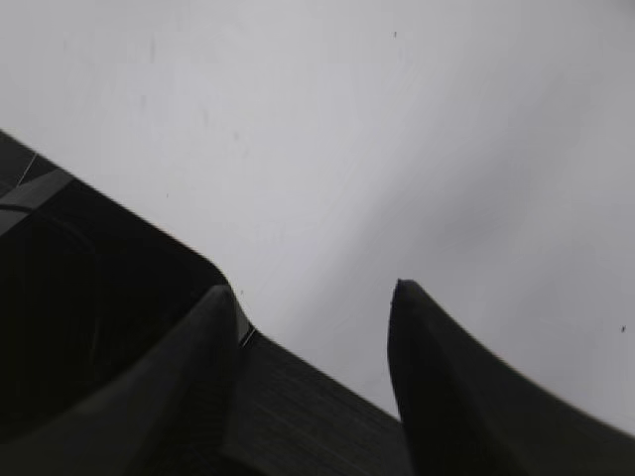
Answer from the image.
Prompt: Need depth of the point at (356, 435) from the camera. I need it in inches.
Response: The camera is 46.5 inches from the point at (356, 435).

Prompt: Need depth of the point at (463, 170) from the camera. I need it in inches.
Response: The camera is 11.7 inches from the point at (463, 170).

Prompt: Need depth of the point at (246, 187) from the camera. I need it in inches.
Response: The camera is 11.8 inches from the point at (246, 187).

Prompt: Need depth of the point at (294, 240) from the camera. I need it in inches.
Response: The camera is 12.1 inches from the point at (294, 240).

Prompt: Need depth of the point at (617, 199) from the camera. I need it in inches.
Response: The camera is 11.7 inches from the point at (617, 199).

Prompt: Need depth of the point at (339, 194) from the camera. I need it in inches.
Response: The camera is 11.8 inches from the point at (339, 194).

